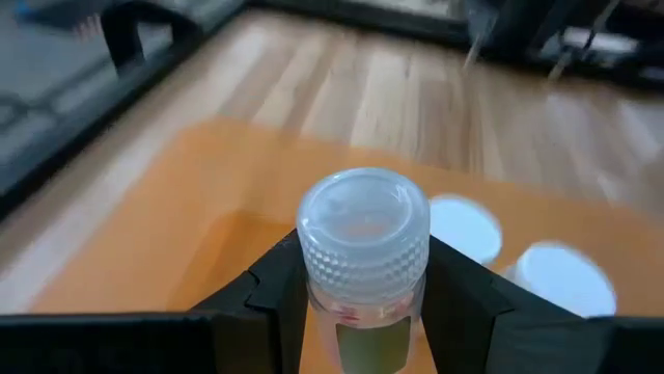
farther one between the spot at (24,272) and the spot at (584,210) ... the spot at (584,210)
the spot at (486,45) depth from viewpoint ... 43.1 cm
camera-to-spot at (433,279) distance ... 8.8 cm
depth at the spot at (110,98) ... 27.1 cm
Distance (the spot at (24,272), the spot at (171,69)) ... 21.9 cm
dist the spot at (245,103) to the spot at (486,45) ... 32.0 cm
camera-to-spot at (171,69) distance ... 32.8 cm
